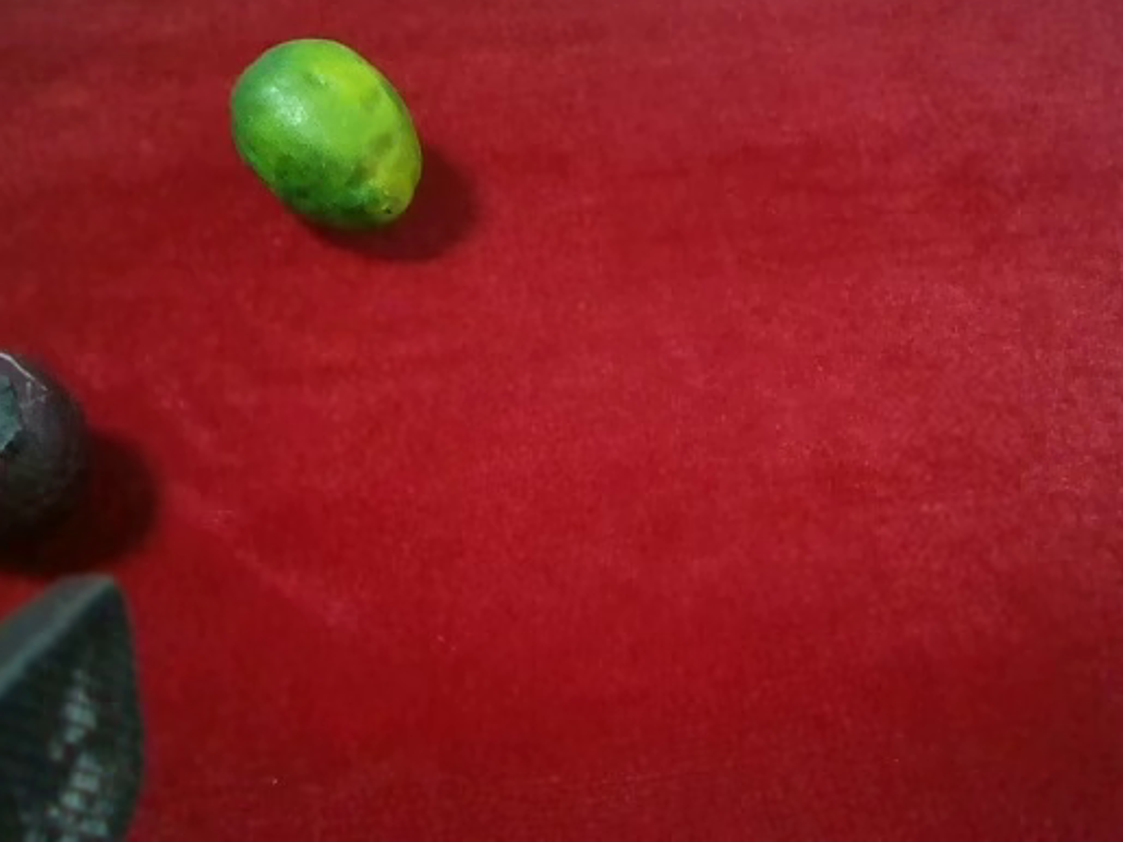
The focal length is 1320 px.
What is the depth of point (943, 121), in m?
0.587
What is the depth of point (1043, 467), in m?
0.466
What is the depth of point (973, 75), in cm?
61.0
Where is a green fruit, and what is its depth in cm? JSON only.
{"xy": [323, 127], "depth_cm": 48.9}
